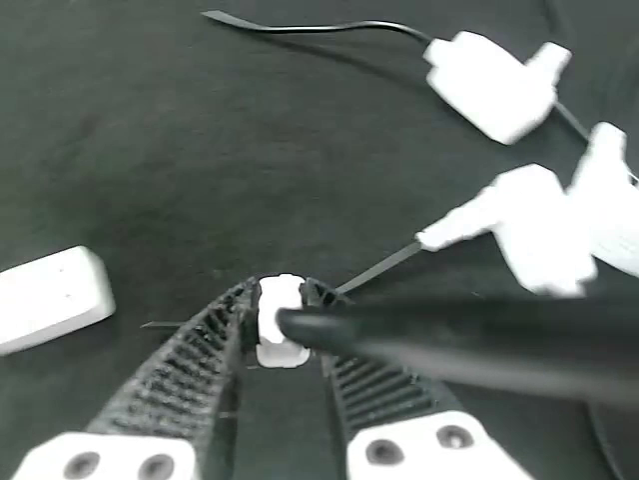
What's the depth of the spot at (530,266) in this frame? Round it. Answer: 19 cm.
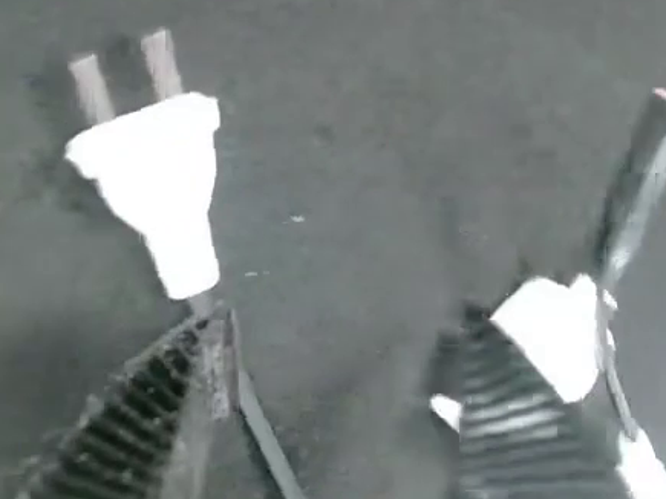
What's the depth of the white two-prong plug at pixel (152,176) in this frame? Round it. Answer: 13 cm.
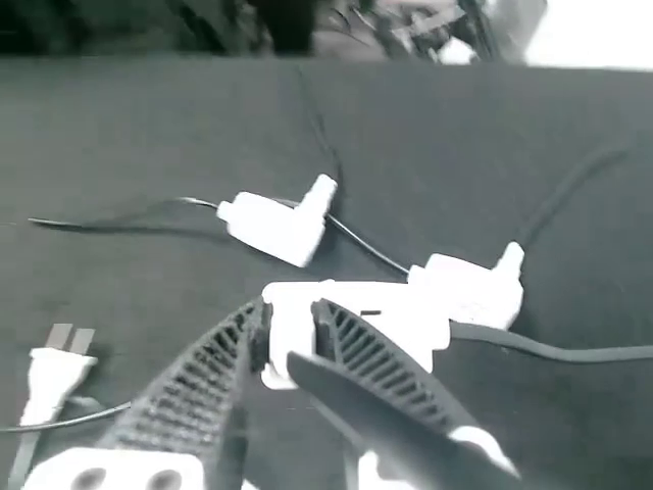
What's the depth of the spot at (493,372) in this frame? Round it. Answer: 25 cm.
